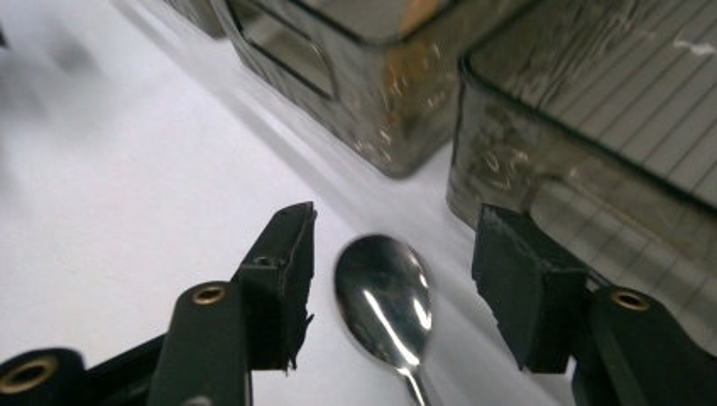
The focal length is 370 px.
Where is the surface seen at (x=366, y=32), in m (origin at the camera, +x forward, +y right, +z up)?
(0.235, 0.006, 0.110)

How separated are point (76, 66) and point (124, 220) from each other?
161 mm

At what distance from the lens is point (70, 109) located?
9.62 inches

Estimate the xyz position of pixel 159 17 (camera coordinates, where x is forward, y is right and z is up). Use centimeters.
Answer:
(28.4, -15.4, 14.6)

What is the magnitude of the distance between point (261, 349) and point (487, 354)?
92 millimetres

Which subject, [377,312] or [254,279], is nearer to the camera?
[254,279]

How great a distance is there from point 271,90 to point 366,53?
0.380 ft

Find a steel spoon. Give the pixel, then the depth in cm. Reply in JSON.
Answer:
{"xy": [384, 296], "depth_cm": 13.4}

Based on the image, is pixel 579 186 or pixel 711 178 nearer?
pixel 579 186

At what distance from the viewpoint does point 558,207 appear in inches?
6.01

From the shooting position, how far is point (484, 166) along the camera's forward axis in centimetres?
11.9

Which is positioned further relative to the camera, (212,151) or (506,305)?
(212,151)

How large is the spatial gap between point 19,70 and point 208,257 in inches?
9.99

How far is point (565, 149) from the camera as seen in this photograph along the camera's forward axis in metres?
0.09

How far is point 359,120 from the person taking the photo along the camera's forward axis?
15.5 cm

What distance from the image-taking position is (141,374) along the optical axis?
6.1cm

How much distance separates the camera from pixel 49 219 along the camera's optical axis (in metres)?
0.20

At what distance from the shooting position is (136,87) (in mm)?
244
